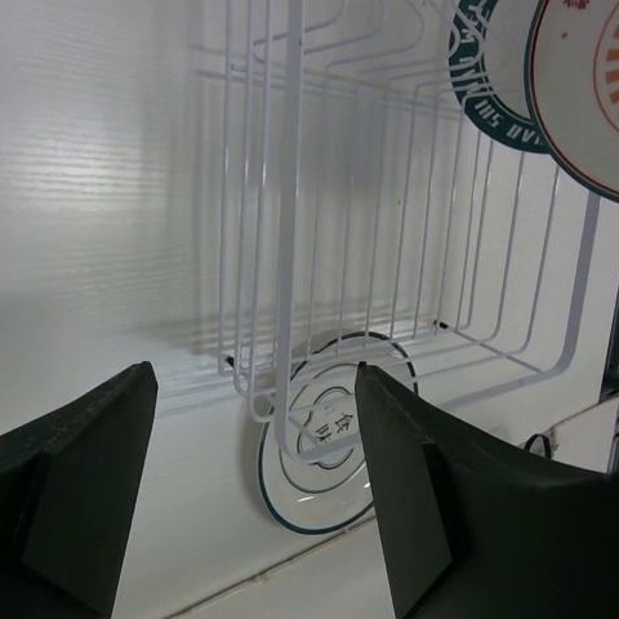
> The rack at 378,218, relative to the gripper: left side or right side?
For the rack at 378,218, it's right.
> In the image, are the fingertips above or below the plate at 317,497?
The fingertips appear above the plate at 317,497 in the image.
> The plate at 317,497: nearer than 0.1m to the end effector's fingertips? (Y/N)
N
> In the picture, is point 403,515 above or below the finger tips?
Point 403,515 appears below the finger tips in the picture.
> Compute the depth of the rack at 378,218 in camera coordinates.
That's 0.420m.
